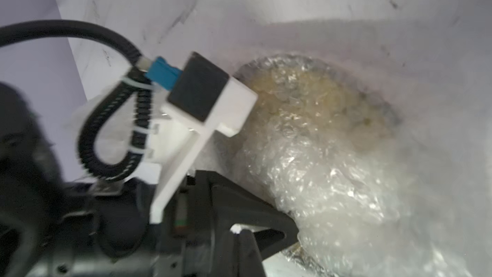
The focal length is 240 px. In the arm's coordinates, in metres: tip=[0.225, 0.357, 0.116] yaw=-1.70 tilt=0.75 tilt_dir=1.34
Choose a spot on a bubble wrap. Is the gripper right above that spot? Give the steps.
Bubble wrap: at (319, 152)
Spot straight below the gripper: (334, 149)
Error right in the image ~ -0.009 m
Error up in the image ~ -0.006 m
Image right, in the arm's axes = (cos(yaw), sin(yaw)) = (cos(-1.70), sin(-1.70)) = (-0.129, -0.992)
Image up, in the arm's axes = (-sin(yaw), cos(yaw)) = (0.992, -0.129)
Move = error right * image right + error up * image up = -0.009 * (-0.129, -0.992) + (-0.006) * (0.992, -0.129) = (-0.005, 0.010) m
Target = tip + move = (0.225, 0.357) + (-0.005, 0.010) = (0.220, 0.367) m
Distance to move = sqrt((-0.005)**2 + 0.010**2) = 0.011 m
Lined up (within 0.02 m)? 0.011 < 0.02, so yes
